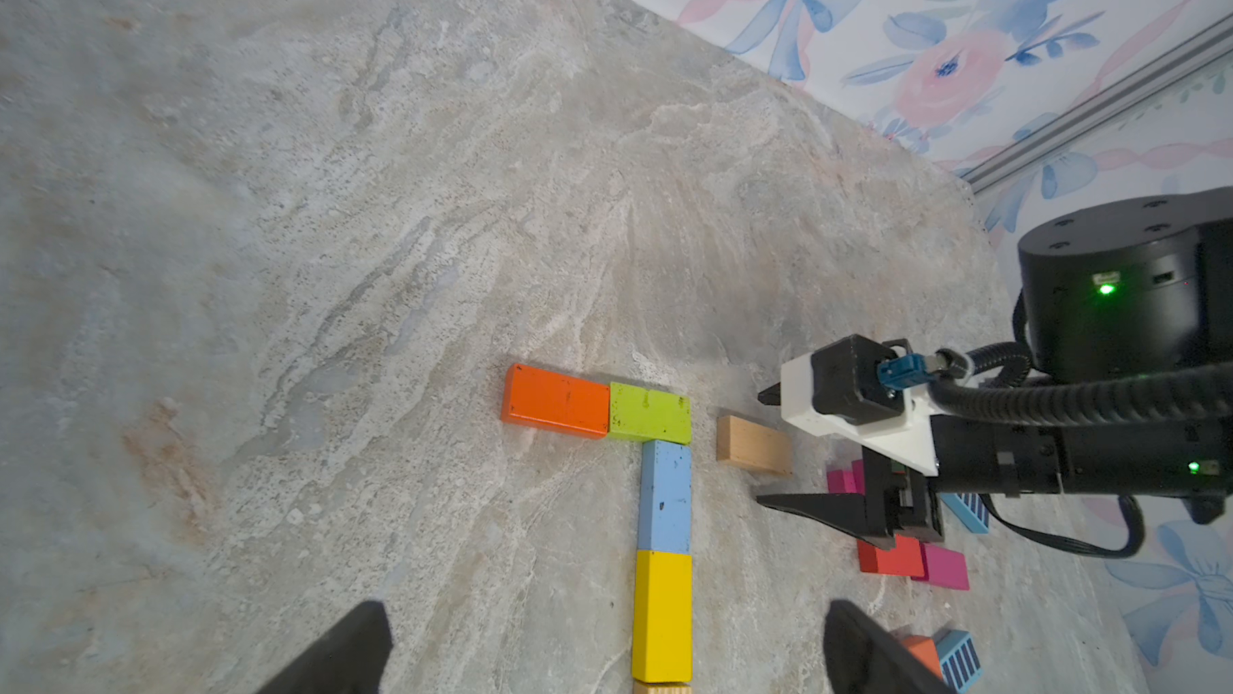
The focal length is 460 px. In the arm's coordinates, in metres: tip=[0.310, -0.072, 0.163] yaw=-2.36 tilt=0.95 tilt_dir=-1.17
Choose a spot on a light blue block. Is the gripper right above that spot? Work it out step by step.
Light blue block: at (665, 458)
Spot straight below the gripper: (460, 583)
Error right in the picture ≈ 0.114 m
Error up in the picture ≈ 0.063 m
Picture right, in the arm's axes = (cos(yaw), sin(yaw)) = (cos(-2.36), sin(-2.36)) = (-0.710, -0.704)
Picture up, in the arm's axes = (-sin(yaw), cos(yaw)) = (0.704, -0.710)
Move = error right × picture right + error up × picture up = 0.114 × (-0.710, -0.704) + 0.063 × (0.704, -0.710) = (-0.037, -0.125) m
Goal = tip + move = (0.310, -0.072) + (-0.037, -0.125) = (0.273, -0.197) m
Length of the move = √((-0.037)² + (-0.125)²) = 0.130 m
Lined up (within 0.02 m)? 0.130 ≥ 0.02, so no
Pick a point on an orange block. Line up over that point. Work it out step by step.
Orange block: at (552, 400)
Spot straight below the gripper: (460, 583)
Error right in the picture ≈ 0.037 m
Error up in the picture ≈ 0.087 m
Picture right, in the arm's axes = (cos(yaw), sin(yaw)) = (cos(-2.36), sin(-2.36)) = (-0.710, -0.704)
Picture up, in the arm's axes = (-sin(yaw), cos(yaw)) = (0.704, -0.710)
Move = error right × picture right + error up × picture up = 0.037 × (-0.710, -0.704) + 0.087 × (0.704, -0.710) = (0.035, -0.088) m
Goal = tip + move = (0.310, -0.072) + (0.035, -0.088) = (0.345, -0.160) m
Length of the move = √(0.035² + (-0.088)²) = 0.095 m
Lined up before moving (within 0.02 m)? 0.095 ≥ 0.02, so no
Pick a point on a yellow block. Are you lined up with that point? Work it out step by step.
Yellow block: at (661, 628)
Spot straight below the gripper: (460, 583)
Error right in the picture ≈ 0.107 m
Error up in the picture ≈ -0.023 m
Picture right, in the arm's axes = (cos(yaw), sin(yaw)) = (cos(-2.36), sin(-2.36)) = (-0.710, -0.704)
Picture up, in the arm's axes = (-sin(yaw), cos(yaw)) = (0.704, -0.710)
Move = error right × picture right + error up × picture up = 0.107 × (-0.710, -0.704) + (-0.023) × (0.704, -0.710) = (-0.092, -0.059) m
Goal = tip + move = (0.310, -0.072) + (-0.092, -0.059) = (0.218, -0.131) m
Length of the move = √((-0.092)² + (-0.059)²) = 0.109 m
Lined up (within 0.02 m)? 0.109 ≥ 0.02, so no
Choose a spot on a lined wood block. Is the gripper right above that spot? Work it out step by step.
Lined wood block: at (751, 446)
Spot straight below the gripper: (460, 583)
Error right in the picture ≈ 0.189 m
Error up in the picture ≈ 0.079 m
Picture right, in the arm's axes = (cos(yaw), sin(yaw)) = (cos(-2.36), sin(-2.36)) = (-0.710, -0.704)
Picture up, in the arm's axes = (-sin(yaw), cos(yaw)) = (0.704, -0.710)
Move = error right × picture right + error up × picture up = 0.189 × (-0.710, -0.704) + 0.079 × (0.704, -0.710) = (-0.079, -0.189) m
Goal = tip + move = (0.310, -0.072) + (-0.079, -0.189) = (0.231, -0.261) m
Length of the move = √((-0.079)² + (-0.189)²) = 0.205 m
Lined up (within 0.02 m)? 0.205 ≥ 0.02, so no
